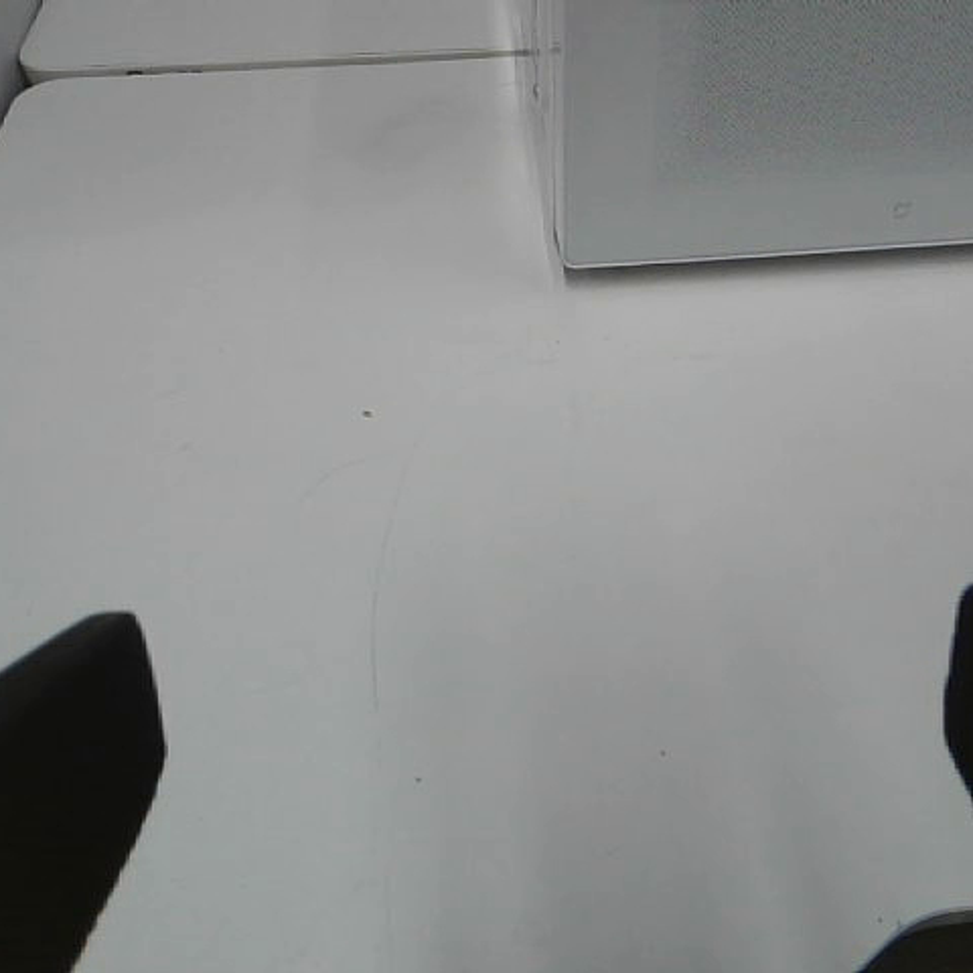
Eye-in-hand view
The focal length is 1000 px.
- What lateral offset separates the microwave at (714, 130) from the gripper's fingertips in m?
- From here, 0.082 meters right.
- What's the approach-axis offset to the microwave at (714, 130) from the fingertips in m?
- Roughly 0.400 meters.
